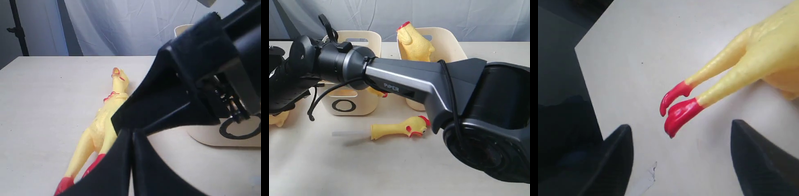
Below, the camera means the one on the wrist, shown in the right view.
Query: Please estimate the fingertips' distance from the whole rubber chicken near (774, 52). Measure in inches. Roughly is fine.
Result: That's about 4 in.
